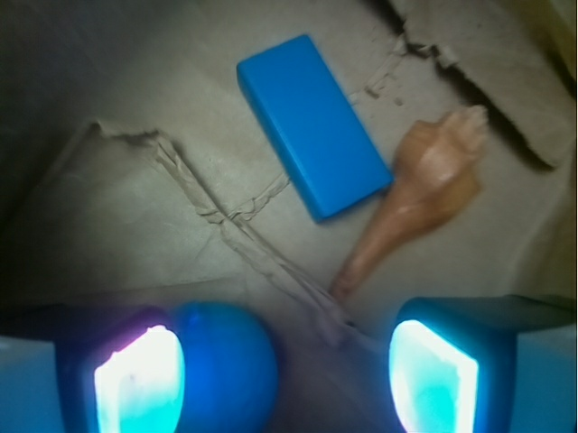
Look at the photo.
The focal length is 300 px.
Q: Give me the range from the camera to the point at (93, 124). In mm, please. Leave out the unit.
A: 103
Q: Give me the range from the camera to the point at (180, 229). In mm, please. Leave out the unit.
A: 106
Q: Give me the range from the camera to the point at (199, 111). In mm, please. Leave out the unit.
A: 113
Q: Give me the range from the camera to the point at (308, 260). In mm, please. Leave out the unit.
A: 110
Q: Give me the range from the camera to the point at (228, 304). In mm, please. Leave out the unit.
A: 105
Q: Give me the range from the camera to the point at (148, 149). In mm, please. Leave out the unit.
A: 104
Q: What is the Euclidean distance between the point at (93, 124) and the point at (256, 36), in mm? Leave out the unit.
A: 71
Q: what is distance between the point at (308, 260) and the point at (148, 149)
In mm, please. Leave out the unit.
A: 70
